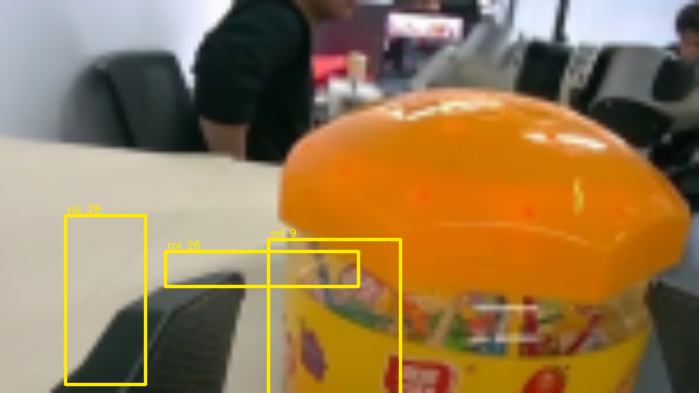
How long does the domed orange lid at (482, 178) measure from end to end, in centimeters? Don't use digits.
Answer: Twelve centimetres.
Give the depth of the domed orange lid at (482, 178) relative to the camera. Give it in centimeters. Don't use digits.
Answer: Sixteen centimetres.
